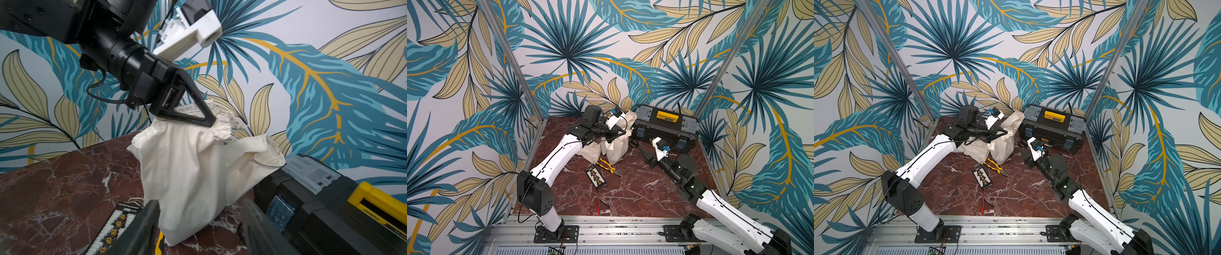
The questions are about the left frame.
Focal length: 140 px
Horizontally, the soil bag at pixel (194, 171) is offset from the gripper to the left.
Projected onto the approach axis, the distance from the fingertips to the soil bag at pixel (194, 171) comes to 3.8 in.
